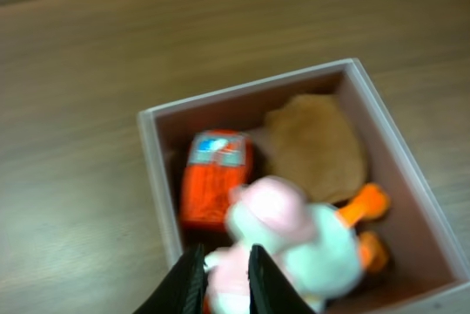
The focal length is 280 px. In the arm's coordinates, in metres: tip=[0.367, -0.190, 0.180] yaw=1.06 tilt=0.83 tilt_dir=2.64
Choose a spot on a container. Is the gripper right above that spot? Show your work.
Container: at (430, 270)
Spot straight below the gripper: (229, 263)
Error right in the picture ≈ 0.155 m
Error up in the picture ≈ -0.004 m
Picture right, in the arm's axes = (cos(yaw), sin(yaw)) = (cos(1.06), sin(1.06)) = (0.489, 0.872)
Picture up, in the arm's axes = (-sin(yaw), cos(yaw)) = (-0.872, 0.489)
Move = error right · picture right + error up · picture up = 0.155 · (0.489, 0.872) + (-0.004) · (-0.872, 0.489) = (0.079, 0.133) m
Goal = tip + move = (0.367, -0.190) + (0.079, 0.133) = (0.446, -0.057) m
Length of the move = √(0.079² + 0.133²) = 0.155 m
Lined up (within 0.02 m)? 0.155 ≥ 0.02, so no
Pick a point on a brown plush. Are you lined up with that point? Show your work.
Brown plush: at (318, 157)
Spot straight below the gripper: (229, 263)
Error right in the picture ≈ 0.071 m
Error up in the picture ≈ 0.081 m
Picture right, in the arm's axes = (cos(yaw), sin(yaw)) = (cos(1.06), sin(1.06)) = (0.489, 0.872)
Picture up, in the arm's axes = (-sin(yaw), cos(yaw)) = (-0.872, 0.489)
Move = error right · picture right + error up · picture up = 0.071 · (0.489, 0.872) + 0.081 · (-0.872, 0.489) = (-0.036, 0.102) m
Goal = tip + move = (0.367, -0.190) + (-0.036, 0.102) = (0.331, -0.088) m
Length of the move = √((-0.036)² + 0.102²) = 0.108 m
Lined up (within 0.02 m)? 0.108 ≥ 0.02, so no
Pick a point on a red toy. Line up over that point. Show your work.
Red toy: at (219, 162)
Spot straight below the gripper: (229, 263)
Error right in the picture ≈ -0.008 m
Error up in the picture ≈ 0.078 m
Picture right, in the arm's axes = (cos(yaw), sin(yaw)) = (cos(1.06), sin(1.06)) = (0.489, 0.872)
Picture up, in the arm's axes = (-sin(yaw), cos(yaw)) = (-0.872, 0.489)
Move = error right · picture right + error up · picture up = -0.008 · (0.489, 0.872) + 0.078 · (-0.872, 0.489) = (-0.072, 0.031) m
Goal = tip + move = (0.367, -0.190) + (-0.072, 0.031) = (0.295, -0.159) m
Length of the move = √((-0.072)² + 0.031²) = 0.078 m
Lined up before moving (within 0.02 m)? 0.078 ≥ 0.02, so no
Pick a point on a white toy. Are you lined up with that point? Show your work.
White toy: at (304, 232)
Spot straight below the gripper: (229, 263)
Error right in the picture ≈ 0.054 m
Error up in the picture ≈ 0.022 m
Picture right, in the arm's axes = (cos(yaw), sin(yaw)) = (cos(1.06), sin(1.06)) = (0.489, 0.872)
Picture up, in the arm's axes = (-sin(yaw), cos(yaw)) = (-0.872, 0.489)
Move = error right · picture right + error up · picture up = 0.054 · (0.489, 0.872) + 0.022 · (-0.872, 0.489) = (0.007, 0.058) m
Goal = tip + move = (0.367, -0.190) + (0.007, 0.058) = (0.374, -0.132) m
Length of the move = √(0.007² + 0.058²) = 0.058 m
Lined up (within 0.02 m)? 0.058 ≥ 0.02, so no
